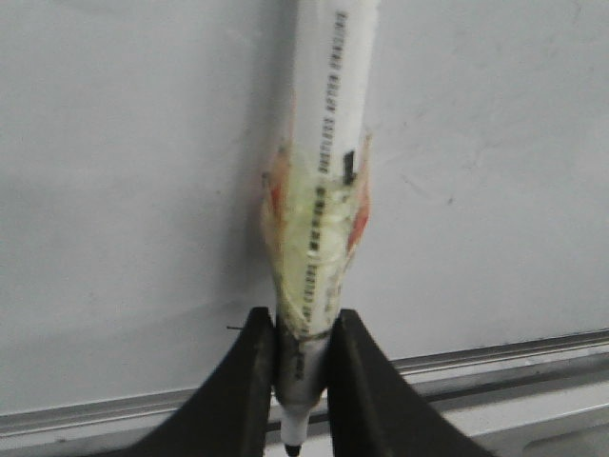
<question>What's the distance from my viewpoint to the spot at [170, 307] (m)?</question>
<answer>roughly 0.138 m</answer>
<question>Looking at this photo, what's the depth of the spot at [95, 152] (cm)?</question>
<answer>roughly 10.8 cm</answer>
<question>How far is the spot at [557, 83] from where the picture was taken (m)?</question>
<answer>roughly 0.134 m</answer>
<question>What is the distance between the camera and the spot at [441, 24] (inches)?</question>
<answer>roughly 4.5 in</answer>
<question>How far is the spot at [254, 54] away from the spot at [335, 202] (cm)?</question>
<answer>roughly 3.8 cm</answer>
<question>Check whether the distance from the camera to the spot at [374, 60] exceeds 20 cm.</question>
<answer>no</answer>
